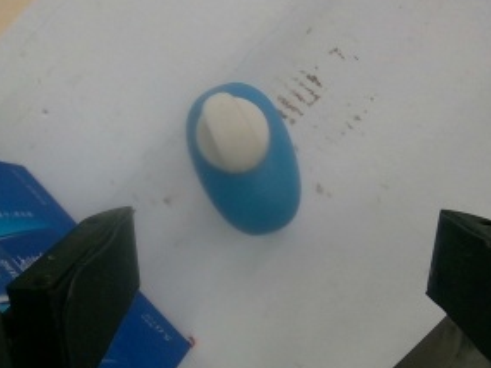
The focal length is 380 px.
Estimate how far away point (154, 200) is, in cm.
36.2
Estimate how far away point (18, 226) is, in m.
0.280
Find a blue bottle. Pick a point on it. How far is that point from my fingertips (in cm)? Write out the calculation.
Where the fingertips would meet: at (276, 226), depth ≈ 11.4 cm
Blue bottle: at (247, 159), depth ≈ 16.7 cm
Ahead = object depth − fingertip depth = 16.7 − 11.4 = 5.3 cm
Right of the fingertips ≈ -0.9 cm
Down from the fingertips ≈ -2.6 cm
Straight-line distance = √(ahead² + right² + down²) = √(5.3² + (-0.9)² + (-2.6)²) = 6.0 cm
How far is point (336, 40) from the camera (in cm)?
35.5
